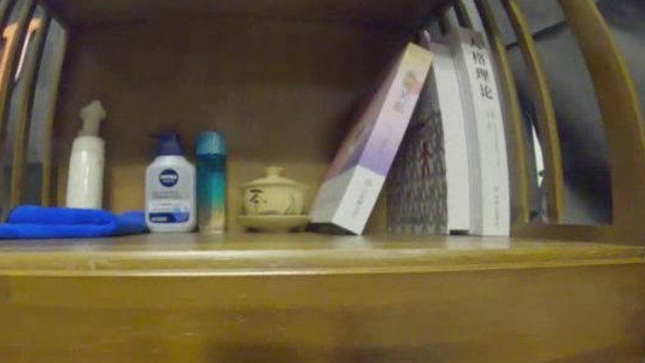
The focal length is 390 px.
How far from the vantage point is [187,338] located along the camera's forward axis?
131mm

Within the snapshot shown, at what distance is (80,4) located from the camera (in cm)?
43.1

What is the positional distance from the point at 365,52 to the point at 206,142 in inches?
12.27

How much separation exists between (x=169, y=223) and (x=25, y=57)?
343 millimetres

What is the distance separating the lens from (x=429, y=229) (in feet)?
1.38

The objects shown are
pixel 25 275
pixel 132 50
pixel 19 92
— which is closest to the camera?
pixel 25 275

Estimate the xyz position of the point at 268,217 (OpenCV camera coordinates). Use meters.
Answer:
(-0.058, 0.044, 0.415)

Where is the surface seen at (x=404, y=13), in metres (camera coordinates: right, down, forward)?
(0.140, -0.315, 0.560)

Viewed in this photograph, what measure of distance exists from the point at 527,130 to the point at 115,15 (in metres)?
0.58

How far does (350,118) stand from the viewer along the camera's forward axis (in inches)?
22.32

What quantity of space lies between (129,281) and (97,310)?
0.80 inches

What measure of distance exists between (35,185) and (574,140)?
3.571 feet

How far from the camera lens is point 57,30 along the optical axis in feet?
1.51

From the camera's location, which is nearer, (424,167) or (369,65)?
(424,167)

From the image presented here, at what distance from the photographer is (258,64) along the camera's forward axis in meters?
0.56

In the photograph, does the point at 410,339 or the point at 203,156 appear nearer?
the point at 410,339

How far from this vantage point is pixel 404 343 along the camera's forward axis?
0.487 ft

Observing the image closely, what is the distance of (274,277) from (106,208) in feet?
1.40

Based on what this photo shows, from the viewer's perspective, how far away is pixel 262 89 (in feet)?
1.80

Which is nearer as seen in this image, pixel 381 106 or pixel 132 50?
pixel 381 106

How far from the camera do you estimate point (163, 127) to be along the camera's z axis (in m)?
0.51

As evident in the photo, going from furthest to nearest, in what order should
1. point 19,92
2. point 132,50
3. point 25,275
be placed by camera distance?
point 132,50 → point 19,92 → point 25,275

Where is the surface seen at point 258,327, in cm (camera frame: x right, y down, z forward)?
(-2.4, 6.4, 13.8)
